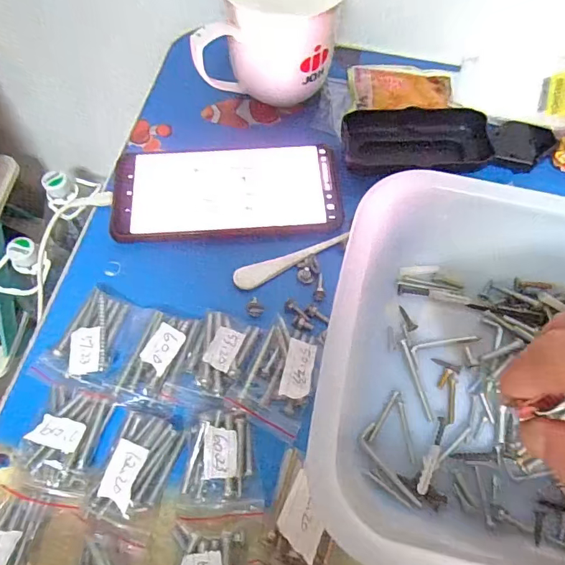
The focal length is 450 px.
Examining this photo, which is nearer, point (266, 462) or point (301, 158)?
point (266, 462)

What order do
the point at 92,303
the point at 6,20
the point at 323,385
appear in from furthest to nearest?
the point at 6,20
the point at 92,303
the point at 323,385

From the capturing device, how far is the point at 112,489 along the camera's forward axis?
239 millimetres

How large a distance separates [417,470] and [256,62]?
0.961ft

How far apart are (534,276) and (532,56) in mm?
212

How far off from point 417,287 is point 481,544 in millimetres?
153

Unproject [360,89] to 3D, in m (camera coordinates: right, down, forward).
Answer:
(0.065, -0.162, 0.376)

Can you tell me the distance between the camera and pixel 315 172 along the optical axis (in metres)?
0.340

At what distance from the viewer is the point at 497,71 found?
0.384m

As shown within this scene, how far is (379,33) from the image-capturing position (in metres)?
0.416

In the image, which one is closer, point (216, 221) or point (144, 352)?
point (144, 352)

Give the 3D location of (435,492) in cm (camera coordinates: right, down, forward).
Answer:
(8.6, 11.9, 25.4)

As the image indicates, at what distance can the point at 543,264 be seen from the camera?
0.298 m

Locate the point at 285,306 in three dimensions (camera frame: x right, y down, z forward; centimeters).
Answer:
(0.2, 1.6, 30.1)

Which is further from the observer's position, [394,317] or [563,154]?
[563,154]

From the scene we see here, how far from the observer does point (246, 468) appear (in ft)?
0.845

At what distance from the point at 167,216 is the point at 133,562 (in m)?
0.211

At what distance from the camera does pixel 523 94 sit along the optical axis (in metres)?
0.370

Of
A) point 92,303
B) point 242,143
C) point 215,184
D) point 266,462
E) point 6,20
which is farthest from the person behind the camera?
point 6,20

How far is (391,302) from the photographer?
305 mm

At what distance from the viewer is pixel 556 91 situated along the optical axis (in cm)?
36.2

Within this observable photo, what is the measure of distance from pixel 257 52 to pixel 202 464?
0.276 meters

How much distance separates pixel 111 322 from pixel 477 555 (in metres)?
0.250
